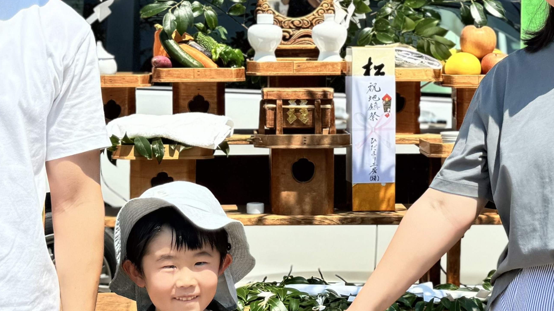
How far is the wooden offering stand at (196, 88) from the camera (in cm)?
306.8
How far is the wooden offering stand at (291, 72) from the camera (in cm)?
287.9
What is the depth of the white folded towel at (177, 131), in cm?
282.8
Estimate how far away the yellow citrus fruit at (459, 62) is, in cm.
292.4
